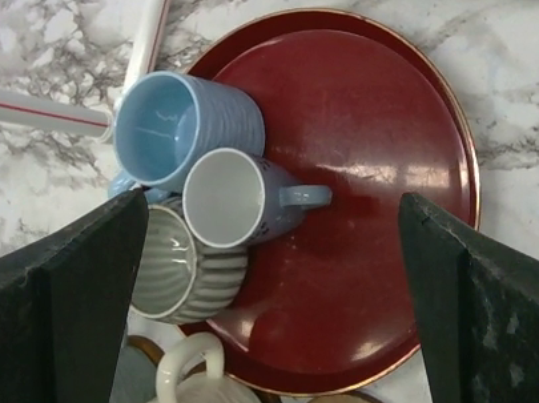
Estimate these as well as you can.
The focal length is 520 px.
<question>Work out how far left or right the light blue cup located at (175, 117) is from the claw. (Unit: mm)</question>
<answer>Estimate: 99 mm to the left.</answer>
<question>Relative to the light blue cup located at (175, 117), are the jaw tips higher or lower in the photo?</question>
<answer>In the photo, the jaw tips appear lower than the light blue cup located at (175, 117).</answer>
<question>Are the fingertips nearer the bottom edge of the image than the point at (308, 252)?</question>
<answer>No.</answer>
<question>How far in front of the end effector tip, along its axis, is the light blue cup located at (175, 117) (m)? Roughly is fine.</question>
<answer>About 0.24 m along the axis.</answer>
